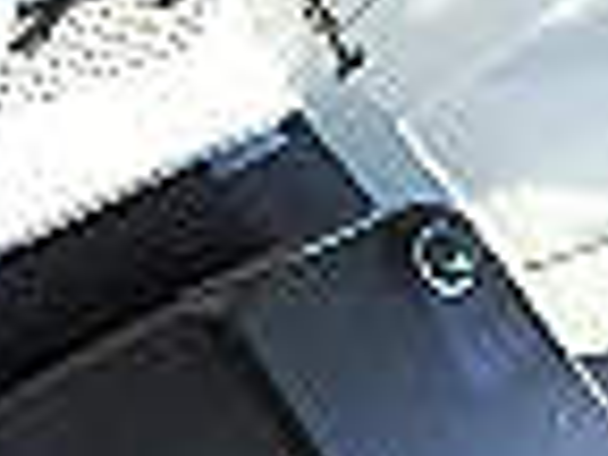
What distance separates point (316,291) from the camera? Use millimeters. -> 565
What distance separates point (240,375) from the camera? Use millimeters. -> 541
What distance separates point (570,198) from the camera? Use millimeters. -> 707
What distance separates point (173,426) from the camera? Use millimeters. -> 518
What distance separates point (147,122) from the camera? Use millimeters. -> 770
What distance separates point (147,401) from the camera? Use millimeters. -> 520
